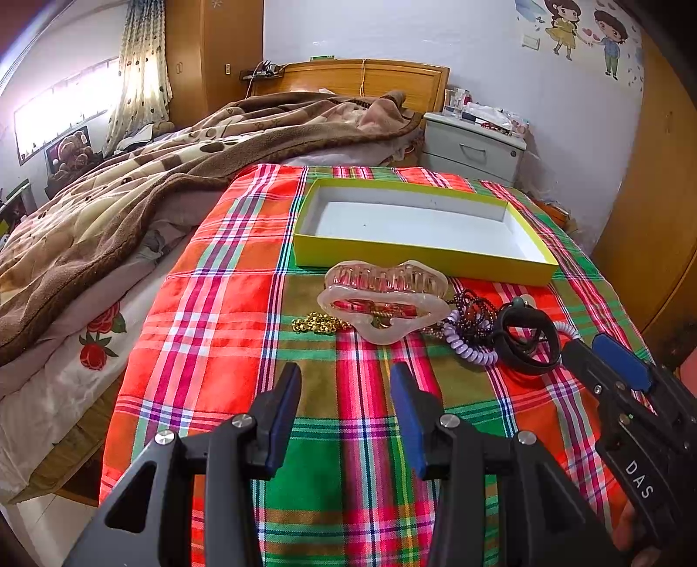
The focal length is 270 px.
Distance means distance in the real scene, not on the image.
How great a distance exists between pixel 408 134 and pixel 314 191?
752 millimetres

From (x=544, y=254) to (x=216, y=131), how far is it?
116.3cm

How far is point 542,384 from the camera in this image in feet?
0.526

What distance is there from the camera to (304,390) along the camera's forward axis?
0.162 m

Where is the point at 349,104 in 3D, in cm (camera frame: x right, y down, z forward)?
(2.3, -86.8, 96.0)

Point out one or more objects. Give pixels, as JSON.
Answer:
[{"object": "small gold chain", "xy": [318, 324]}, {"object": "lilac coil tie", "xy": [473, 347]}]

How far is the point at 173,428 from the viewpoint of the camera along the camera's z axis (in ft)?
0.430

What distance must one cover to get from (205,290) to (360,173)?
0.321m

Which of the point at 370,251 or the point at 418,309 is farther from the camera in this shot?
the point at 370,251

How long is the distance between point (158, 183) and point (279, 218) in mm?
432

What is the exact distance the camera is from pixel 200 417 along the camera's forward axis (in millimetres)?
139

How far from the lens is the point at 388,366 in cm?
17.8

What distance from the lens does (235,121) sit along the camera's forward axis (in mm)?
1011

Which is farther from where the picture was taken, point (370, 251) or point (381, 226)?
point (381, 226)

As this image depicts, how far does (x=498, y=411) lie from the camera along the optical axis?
0.149 metres

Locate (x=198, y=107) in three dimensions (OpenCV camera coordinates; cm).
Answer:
(-107.7, -142.3, 137.9)

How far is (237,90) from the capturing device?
4.631 ft

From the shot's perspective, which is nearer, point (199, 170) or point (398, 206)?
point (398, 206)
